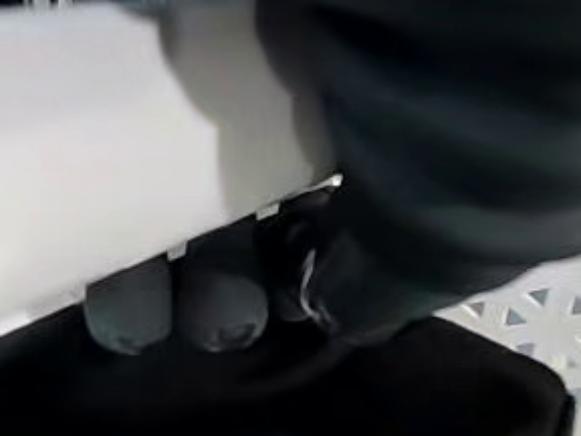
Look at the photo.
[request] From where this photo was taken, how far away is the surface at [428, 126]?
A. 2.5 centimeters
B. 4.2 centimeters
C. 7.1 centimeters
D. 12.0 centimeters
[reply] C
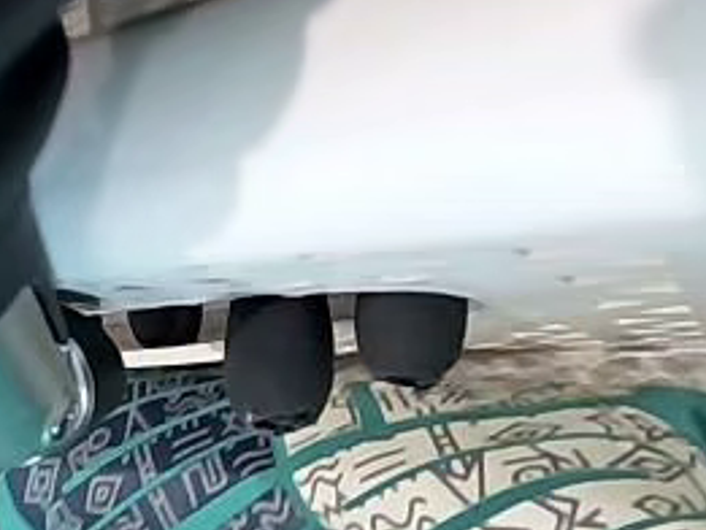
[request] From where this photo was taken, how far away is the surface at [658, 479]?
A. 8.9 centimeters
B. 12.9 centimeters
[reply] B
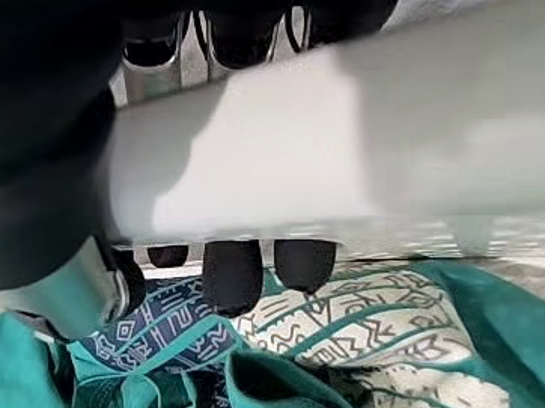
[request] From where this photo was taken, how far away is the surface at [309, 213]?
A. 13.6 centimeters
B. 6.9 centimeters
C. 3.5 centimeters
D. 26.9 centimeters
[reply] B
